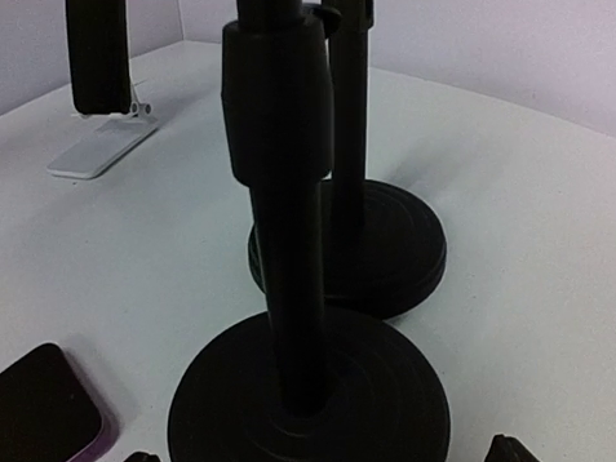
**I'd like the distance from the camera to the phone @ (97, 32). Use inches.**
13.2

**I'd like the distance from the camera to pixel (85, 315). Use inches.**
8.7

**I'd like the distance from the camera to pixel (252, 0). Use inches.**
3.0

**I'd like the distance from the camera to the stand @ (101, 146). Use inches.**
15.1

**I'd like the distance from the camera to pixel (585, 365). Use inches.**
7.0

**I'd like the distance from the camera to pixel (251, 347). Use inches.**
7.1

